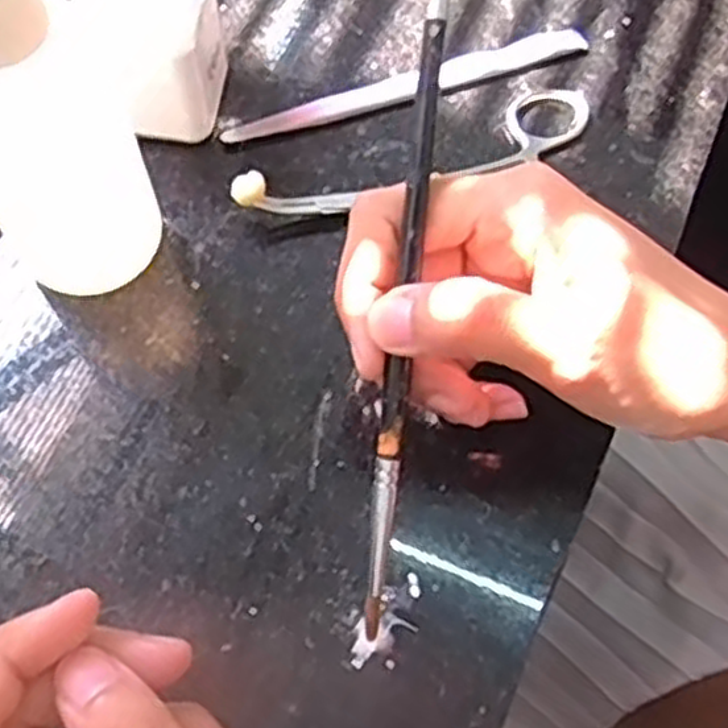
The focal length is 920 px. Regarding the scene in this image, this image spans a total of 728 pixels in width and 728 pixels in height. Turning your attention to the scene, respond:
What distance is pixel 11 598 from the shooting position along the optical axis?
0.863ft

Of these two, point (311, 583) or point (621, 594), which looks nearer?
point (311, 583)

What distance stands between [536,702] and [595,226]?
0.35 meters

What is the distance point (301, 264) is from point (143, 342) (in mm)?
58

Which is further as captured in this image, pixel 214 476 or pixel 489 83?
pixel 489 83

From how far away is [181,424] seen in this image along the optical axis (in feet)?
0.93

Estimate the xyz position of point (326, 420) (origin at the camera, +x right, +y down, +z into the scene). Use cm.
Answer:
(-1.2, 1.7, 28.6)

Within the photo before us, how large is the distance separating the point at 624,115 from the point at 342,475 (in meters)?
0.17

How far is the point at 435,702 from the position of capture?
0.25 m

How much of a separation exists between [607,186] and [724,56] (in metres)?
0.08

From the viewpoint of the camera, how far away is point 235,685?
0.25 metres

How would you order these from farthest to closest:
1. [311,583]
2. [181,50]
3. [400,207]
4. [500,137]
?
[500,137]
[181,50]
[311,583]
[400,207]

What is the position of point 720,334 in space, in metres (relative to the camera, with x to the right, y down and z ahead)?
(0.094, -0.008, 0.241)

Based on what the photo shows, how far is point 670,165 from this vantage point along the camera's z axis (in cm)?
32.8

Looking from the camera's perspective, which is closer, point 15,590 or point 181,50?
point 15,590

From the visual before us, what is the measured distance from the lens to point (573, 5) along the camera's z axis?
14.17 inches

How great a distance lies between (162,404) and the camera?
0.29 meters

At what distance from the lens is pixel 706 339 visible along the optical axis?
9.41 inches

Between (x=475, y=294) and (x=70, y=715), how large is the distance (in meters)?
0.13

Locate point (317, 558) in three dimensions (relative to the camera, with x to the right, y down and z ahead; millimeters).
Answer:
(-14, 56, 268)

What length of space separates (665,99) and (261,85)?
149 millimetres

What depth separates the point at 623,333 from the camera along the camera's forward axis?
0.23 meters

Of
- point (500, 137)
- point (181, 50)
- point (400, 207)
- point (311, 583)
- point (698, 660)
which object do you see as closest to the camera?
point (400, 207)
